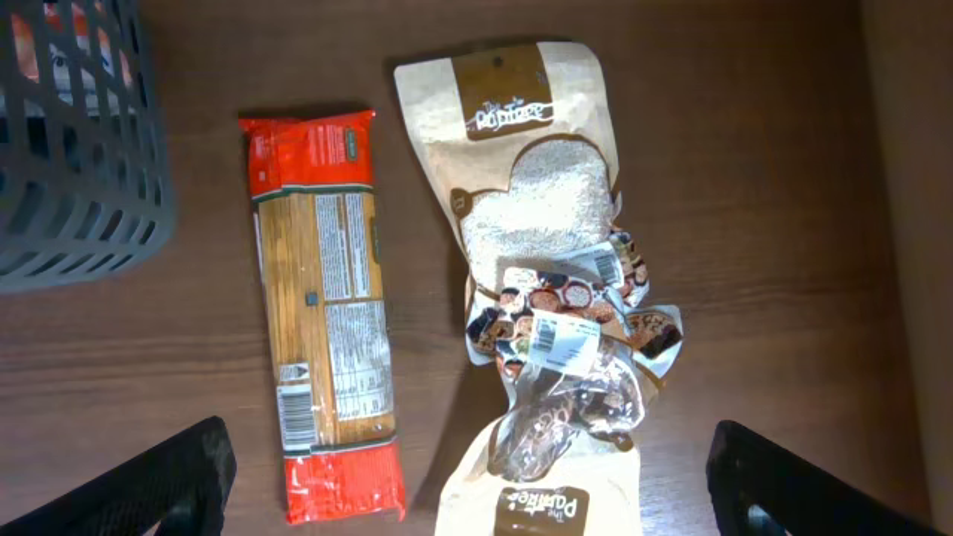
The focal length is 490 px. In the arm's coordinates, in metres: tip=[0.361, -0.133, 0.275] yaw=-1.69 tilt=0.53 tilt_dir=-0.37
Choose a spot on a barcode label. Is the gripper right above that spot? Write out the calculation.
Barcode label: at (295, 401)
Going straight down, the gripper lands at: (421, 340)
Gap right in the image ≈ -0.087 m
Gap up in the image ≈ -0.039 m
Image right, in the arm's axes = (cos(yaw), sin(yaw)) = (cos(-1.69), sin(-1.69)) = (-0.119, -0.993)
Image up, in the arm's axes = (-sin(yaw), cos(yaw)) = (0.993, -0.119)
Move = gap right · image right + gap up · image up = -0.087 · (-0.119, -0.993) + (-0.039) · (0.993, -0.119) = (-0.028, 0.091) m
New position = tip + move = (0.361, -0.133) + (-0.028, 0.091) = (0.333, -0.042) m
Length of the move = √((-0.028)² + 0.091²) = 0.095 m
Lined up (within 0.02 m)? 0.095 ≥ 0.02, so no
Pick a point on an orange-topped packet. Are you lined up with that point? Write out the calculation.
Orange-topped packet: at (308, 155)
Going straight down, the gripper lands at: (421, 340)
Gap right in the image ≈ -0.082 m
Gap up in the image ≈ 0.132 m
Image right, in the arm's axes = (cos(yaw), sin(yaw)) = (cos(-1.69), sin(-1.69)) = (-0.119, -0.993)
Image up, in the arm's axes = (-sin(yaw), cos(yaw)) = (0.993, -0.119)
Move = gap right · image right + gap up · image up = -0.082 · (-0.119, -0.993) + 0.132 · (0.993, -0.119) = (0.141, 0.066) m
New position = tip + move = (0.361, -0.133) + (0.141, 0.066) = (0.502, -0.067) m
Length of the move = √(0.141² + 0.066²) = 0.156 m
Lined up (within 0.02 m)? 0.156 ≥ 0.02, so no
